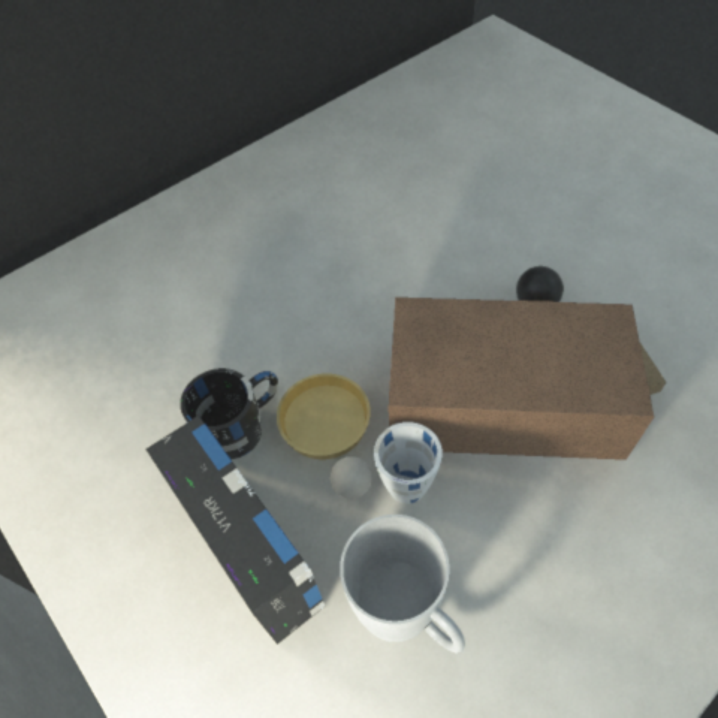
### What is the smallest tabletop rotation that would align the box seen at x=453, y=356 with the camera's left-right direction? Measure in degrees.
5

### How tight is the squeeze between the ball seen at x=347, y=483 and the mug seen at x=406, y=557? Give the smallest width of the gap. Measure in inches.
2.5

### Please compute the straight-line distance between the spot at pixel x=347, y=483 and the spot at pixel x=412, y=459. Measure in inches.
2.9

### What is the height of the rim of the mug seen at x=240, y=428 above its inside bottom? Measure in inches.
2.7

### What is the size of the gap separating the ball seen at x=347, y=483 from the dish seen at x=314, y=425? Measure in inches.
0.4

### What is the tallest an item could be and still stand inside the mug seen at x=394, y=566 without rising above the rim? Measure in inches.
4.1

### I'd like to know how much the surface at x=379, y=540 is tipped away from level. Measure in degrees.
86

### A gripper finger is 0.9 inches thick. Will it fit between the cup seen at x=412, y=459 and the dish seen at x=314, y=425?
Yes

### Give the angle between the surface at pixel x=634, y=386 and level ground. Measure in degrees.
0

